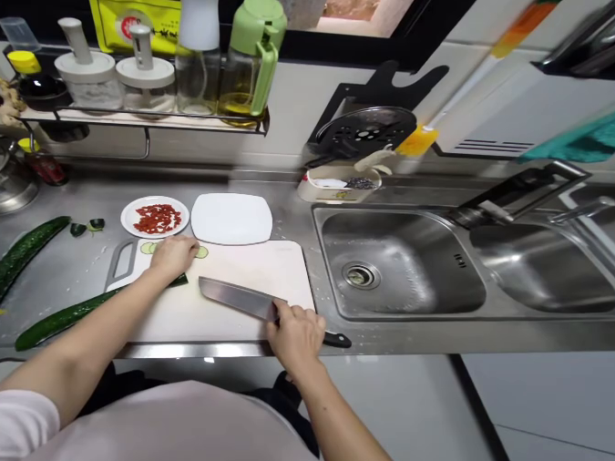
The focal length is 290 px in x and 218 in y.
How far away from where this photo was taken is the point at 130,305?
0.35 metres

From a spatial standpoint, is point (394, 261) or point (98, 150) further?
point (394, 261)

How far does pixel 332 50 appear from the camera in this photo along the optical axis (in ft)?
1.95

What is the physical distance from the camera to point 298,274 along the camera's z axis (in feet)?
2.00

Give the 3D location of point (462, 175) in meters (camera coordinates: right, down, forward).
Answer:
(0.392, -0.194, 0.932)

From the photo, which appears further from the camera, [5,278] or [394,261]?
[394,261]

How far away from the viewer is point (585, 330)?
0.85 m

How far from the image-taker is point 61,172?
0.54m

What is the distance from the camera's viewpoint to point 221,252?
1.888 feet

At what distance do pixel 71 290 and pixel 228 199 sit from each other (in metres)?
0.40

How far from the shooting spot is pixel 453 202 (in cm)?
100.8

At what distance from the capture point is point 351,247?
948 mm

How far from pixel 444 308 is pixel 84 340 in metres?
0.86

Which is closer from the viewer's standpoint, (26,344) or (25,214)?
(26,344)

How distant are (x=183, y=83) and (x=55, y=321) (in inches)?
20.86

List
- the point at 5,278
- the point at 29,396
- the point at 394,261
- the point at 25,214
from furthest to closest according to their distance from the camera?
1. the point at 394,261
2. the point at 25,214
3. the point at 5,278
4. the point at 29,396

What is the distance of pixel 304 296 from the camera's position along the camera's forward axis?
1.915ft

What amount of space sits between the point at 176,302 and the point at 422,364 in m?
1.39

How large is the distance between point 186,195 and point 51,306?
1.404 ft

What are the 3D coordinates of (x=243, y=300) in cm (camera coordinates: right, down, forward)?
(-11.7, 16.9, 51.5)

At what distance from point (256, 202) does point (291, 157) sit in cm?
17.0

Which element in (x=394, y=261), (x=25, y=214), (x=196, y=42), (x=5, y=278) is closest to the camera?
(x=196, y=42)

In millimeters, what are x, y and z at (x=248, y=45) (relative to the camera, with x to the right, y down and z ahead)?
(-71, -295, 345)
